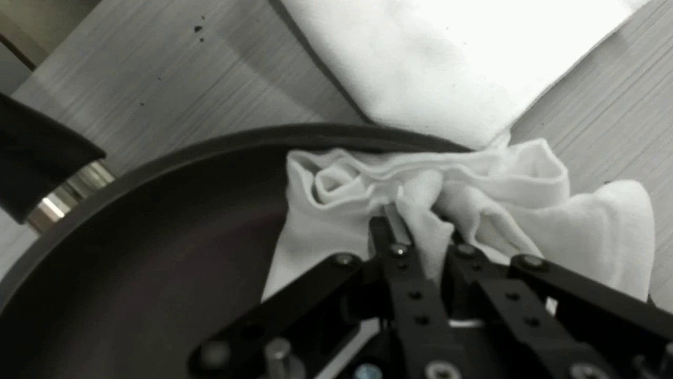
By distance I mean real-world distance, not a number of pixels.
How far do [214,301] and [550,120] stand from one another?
0.205 m

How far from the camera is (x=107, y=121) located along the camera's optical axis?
0.197 metres

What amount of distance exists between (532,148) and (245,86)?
0.139m

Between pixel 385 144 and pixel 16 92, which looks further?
pixel 16 92

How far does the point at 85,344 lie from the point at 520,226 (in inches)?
8.59

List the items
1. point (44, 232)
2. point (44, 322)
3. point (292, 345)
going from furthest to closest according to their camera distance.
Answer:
point (44, 322)
point (44, 232)
point (292, 345)

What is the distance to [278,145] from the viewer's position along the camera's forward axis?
149 millimetres

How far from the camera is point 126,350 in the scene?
8.08 inches

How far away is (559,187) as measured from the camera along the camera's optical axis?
0.161 metres

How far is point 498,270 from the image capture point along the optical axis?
0.401 feet

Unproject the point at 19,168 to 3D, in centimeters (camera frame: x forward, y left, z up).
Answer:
(14.8, 12.2, 0.9)

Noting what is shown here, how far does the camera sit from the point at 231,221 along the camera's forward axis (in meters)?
0.201

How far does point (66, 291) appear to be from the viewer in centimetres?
17.4

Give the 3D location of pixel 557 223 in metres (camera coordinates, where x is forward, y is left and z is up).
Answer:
(0.164, -0.094, -0.014)

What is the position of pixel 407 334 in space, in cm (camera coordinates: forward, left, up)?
(8.4, -1.5, -3.1)

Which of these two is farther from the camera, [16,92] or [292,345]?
[16,92]

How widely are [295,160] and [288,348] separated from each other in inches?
3.89

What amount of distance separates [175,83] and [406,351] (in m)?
0.175

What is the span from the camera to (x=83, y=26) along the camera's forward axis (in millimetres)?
190

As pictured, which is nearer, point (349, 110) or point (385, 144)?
point (385, 144)

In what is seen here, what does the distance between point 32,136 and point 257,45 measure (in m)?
0.104

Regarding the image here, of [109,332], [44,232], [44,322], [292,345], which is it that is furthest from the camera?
[109,332]

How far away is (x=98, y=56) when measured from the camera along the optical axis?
7.55 inches
